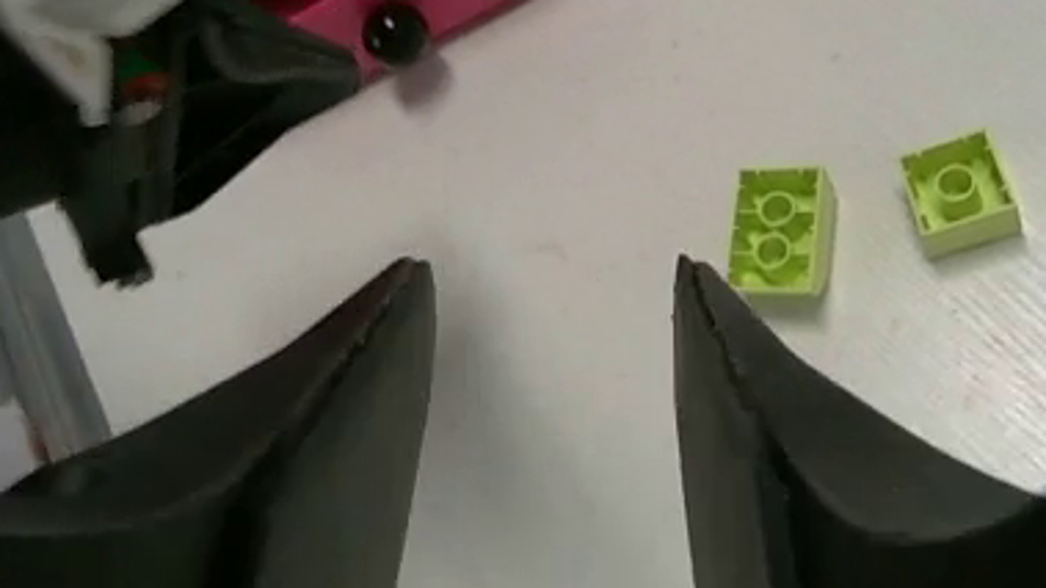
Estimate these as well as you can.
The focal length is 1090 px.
How wide does the studded lime brick located at (782, 224) measure? Report lengths in centimetres. Digits only.

3.6

how far away is the studded lime brick located at (782, 224) from the camera in this shot
Report lengths in centimetres. Digits only.

37.8

